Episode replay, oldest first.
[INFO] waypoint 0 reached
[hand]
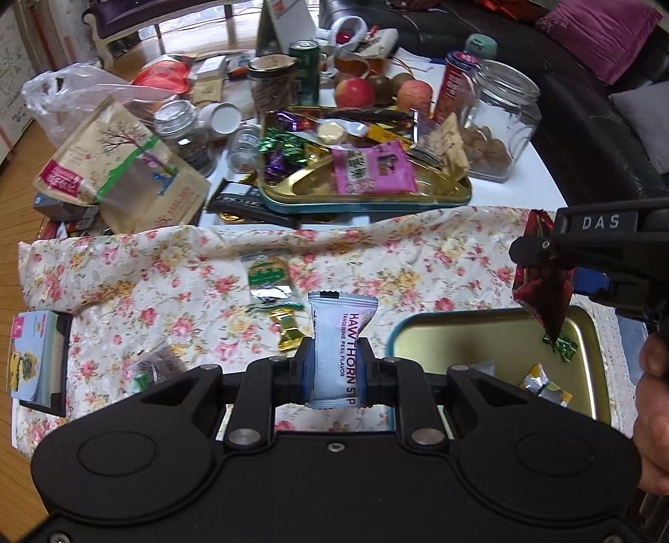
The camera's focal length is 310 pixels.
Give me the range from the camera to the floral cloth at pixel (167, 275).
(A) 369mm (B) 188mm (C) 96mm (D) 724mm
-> A
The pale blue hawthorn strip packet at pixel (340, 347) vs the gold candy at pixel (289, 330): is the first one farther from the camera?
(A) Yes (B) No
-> B
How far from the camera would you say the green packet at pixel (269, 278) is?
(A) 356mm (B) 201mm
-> A
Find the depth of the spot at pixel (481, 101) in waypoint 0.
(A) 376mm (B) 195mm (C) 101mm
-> A
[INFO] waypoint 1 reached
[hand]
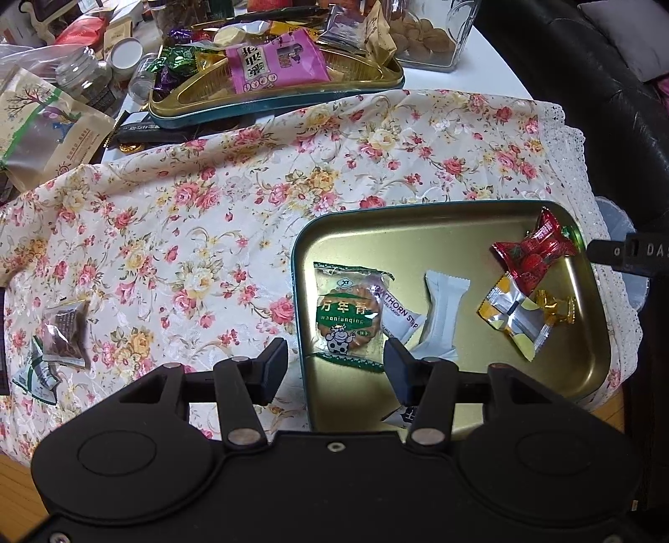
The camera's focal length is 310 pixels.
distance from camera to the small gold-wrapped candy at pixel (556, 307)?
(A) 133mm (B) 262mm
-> B
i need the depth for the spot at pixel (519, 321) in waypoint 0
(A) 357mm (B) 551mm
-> A
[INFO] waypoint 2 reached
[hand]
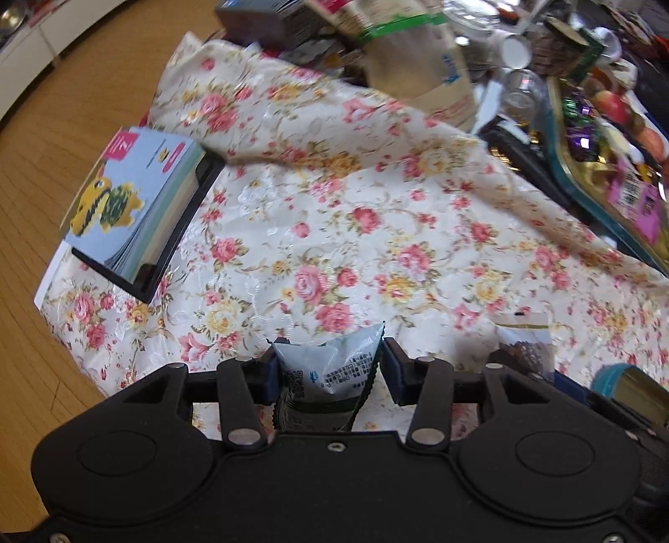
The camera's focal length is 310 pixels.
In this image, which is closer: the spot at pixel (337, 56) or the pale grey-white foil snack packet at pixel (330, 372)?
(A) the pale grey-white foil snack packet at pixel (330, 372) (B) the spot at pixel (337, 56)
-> A
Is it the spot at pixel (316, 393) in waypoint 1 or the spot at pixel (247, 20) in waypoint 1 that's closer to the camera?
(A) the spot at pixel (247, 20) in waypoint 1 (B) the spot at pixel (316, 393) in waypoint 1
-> B
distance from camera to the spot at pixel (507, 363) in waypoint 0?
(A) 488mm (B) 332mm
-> B
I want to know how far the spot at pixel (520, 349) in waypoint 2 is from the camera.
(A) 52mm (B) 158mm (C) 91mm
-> B
